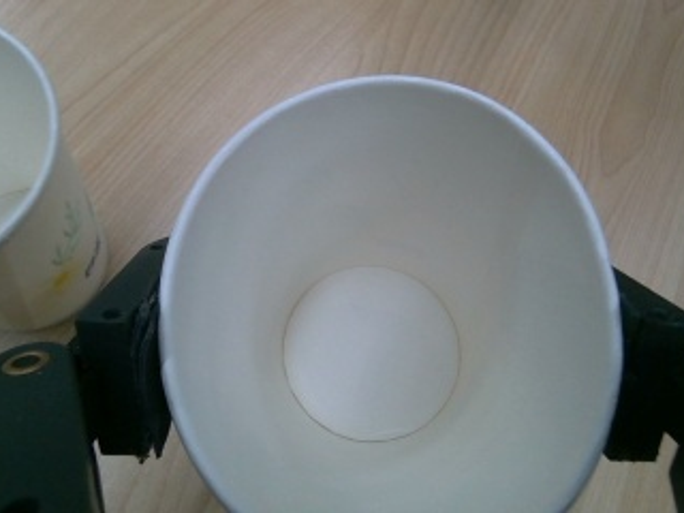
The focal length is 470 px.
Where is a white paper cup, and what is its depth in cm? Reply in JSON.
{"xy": [394, 336], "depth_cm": 12.6}
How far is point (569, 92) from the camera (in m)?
0.23
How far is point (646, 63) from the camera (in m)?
0.25
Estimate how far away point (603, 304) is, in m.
0.07
